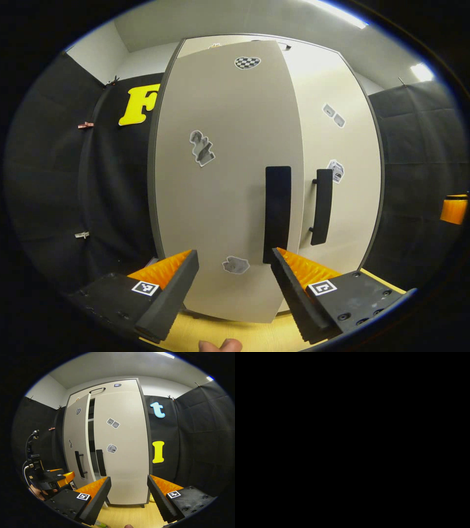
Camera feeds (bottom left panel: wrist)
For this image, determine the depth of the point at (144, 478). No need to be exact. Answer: 33 centimetres
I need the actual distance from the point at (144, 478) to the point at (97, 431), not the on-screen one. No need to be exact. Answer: 35 centimetres
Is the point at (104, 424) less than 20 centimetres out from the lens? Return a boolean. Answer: false
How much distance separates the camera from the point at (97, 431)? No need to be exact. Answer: 37 centimetres
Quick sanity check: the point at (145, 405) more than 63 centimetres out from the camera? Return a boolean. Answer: false
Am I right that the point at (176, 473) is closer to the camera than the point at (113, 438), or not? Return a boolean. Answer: false
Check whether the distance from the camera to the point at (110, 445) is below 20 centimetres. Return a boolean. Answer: false
